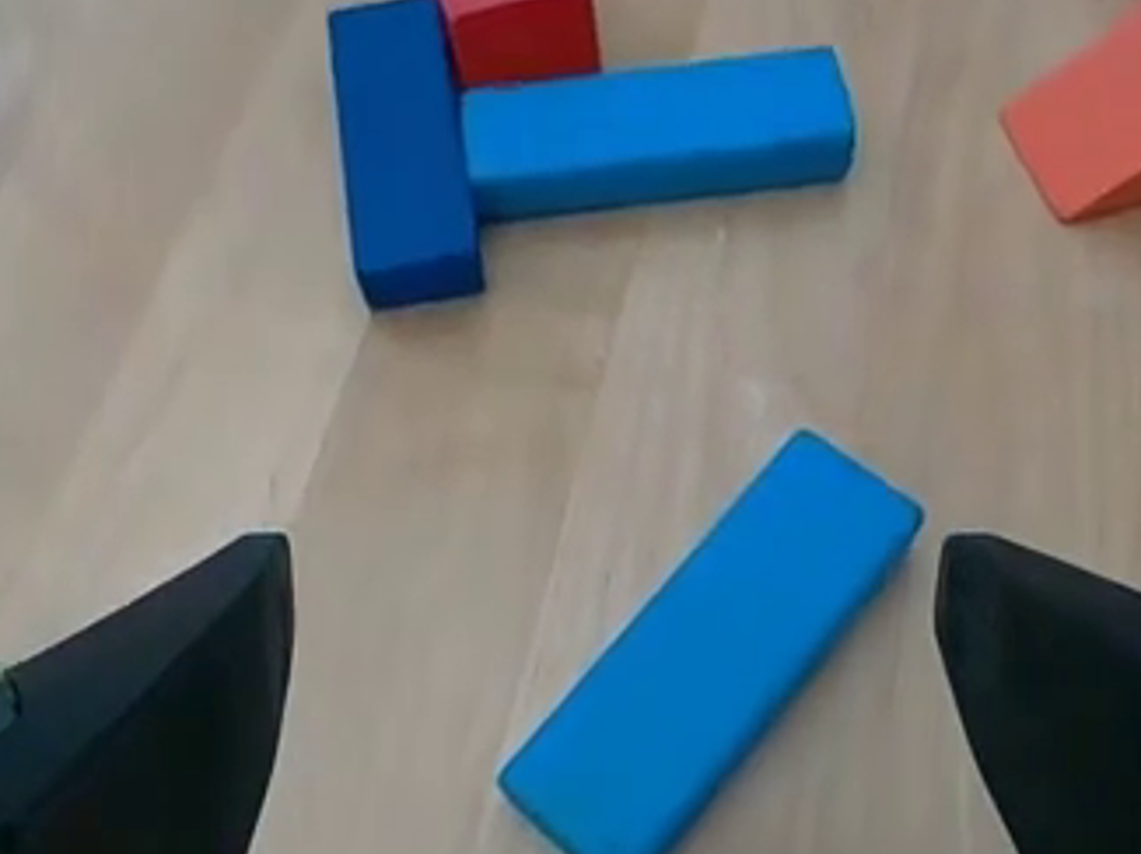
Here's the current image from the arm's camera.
left or right: which way does the light blue bar seen at (715, 663) go to reach the dark blue bar seen at (400, 152)?
Options: right | left
-> left
Is the width of the dark blue bar seen at (400, 152) larger than 0.052 m?
Options: Yes | No
-> No
In the image, should the dark blue bar seen at (400, 152) move up or down to reach the light blue bar seen at (715, 663)?
Options: down | up
-> down
